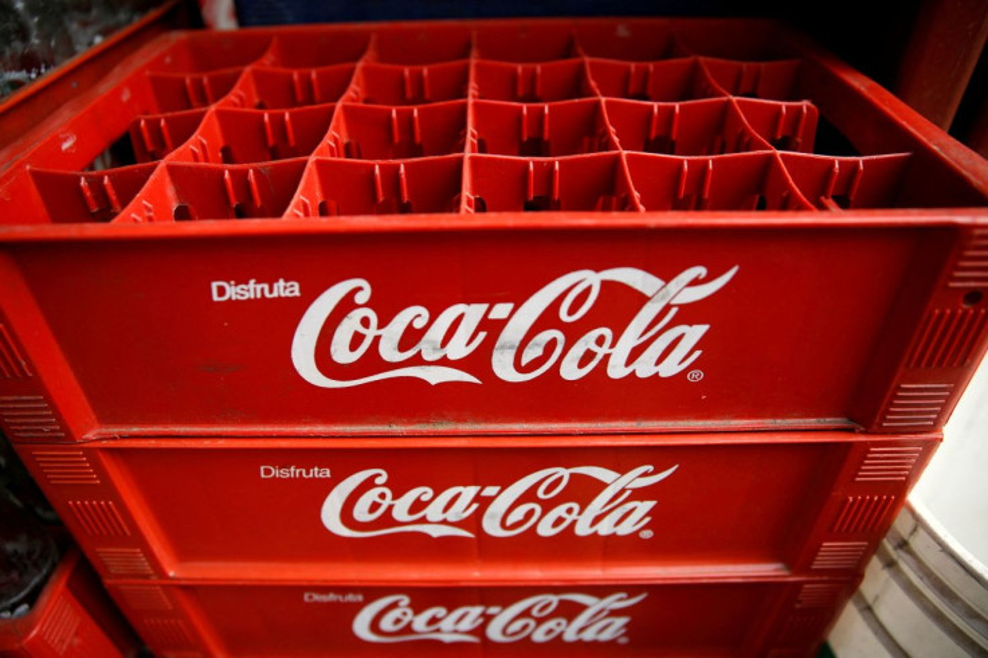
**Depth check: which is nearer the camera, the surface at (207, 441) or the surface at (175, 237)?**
the surface at (175, 237)

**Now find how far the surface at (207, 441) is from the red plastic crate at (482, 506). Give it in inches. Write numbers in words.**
five inches

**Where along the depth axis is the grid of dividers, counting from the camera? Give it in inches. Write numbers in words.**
fourteen inches

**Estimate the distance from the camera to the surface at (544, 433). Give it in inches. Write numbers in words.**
thirteen inches

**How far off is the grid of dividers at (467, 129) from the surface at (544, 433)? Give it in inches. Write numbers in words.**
six inches

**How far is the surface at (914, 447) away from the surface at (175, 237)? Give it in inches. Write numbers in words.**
thirteen inches

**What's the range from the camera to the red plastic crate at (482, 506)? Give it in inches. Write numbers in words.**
fifteen inches

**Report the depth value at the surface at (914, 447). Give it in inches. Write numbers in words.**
thirteen inches

